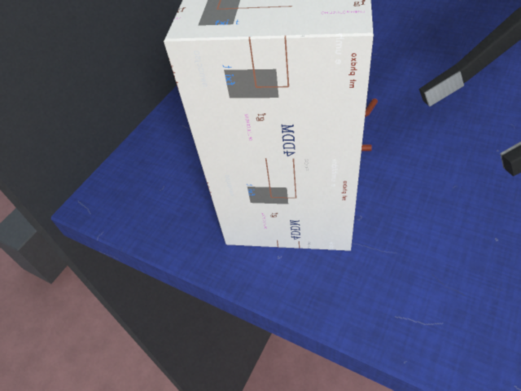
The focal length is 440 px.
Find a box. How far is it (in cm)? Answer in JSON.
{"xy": [277, 113], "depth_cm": 23.5}
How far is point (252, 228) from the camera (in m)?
0.325
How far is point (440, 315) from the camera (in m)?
0.295
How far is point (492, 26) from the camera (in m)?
0.497
